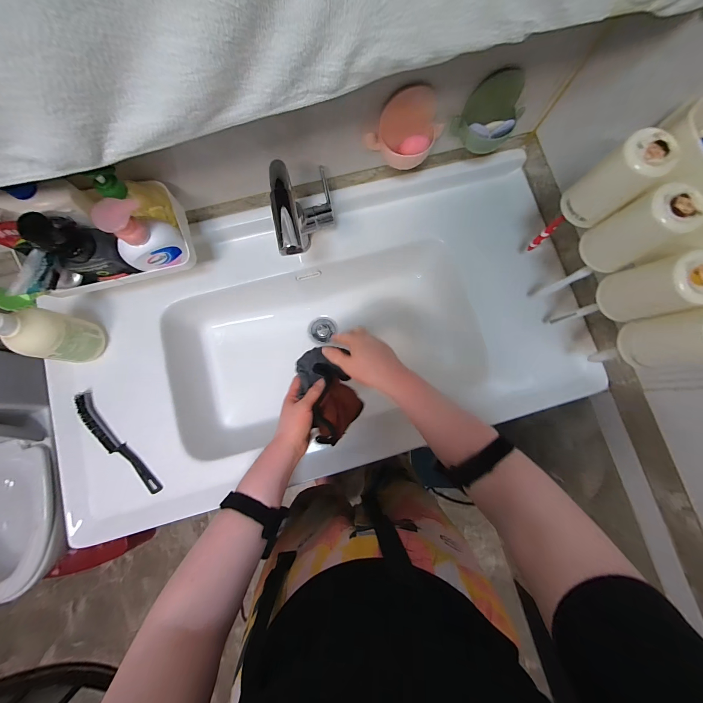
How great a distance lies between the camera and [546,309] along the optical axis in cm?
60.9

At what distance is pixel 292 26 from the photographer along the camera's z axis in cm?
22.8

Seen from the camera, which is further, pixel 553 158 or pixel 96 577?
pixel 96 577

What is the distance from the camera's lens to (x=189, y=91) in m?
0.243

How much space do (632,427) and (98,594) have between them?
6.678 ft

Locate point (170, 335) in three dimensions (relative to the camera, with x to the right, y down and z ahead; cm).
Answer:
(-36.4, -3.2, 60.1)

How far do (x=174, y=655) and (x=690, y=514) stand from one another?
2.513ft

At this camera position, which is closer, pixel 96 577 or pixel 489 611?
pixel 489 611

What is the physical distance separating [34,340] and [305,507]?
2.269ft

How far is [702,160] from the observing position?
326mm

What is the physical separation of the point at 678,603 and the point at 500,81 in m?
0.982

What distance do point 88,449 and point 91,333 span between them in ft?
0.694

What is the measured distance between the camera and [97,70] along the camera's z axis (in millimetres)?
225

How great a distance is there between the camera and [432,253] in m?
0.662

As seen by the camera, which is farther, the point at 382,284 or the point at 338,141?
the point at 382,284

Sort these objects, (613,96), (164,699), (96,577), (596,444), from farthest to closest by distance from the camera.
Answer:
(96,577) → (596,444) → (613,96) → (164,699)

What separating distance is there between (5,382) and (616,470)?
5.267 ft

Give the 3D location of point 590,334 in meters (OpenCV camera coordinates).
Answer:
(0.472, -0.033, 0.591)

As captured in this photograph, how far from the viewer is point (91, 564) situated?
1222 millimetres

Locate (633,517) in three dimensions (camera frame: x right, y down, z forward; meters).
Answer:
(0.573, 0.337, 0.608)

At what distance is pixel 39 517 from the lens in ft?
3.084

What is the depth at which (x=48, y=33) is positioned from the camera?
195 millimetres

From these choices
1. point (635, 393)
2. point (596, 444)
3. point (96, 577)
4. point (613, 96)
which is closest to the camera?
point (613, 96)
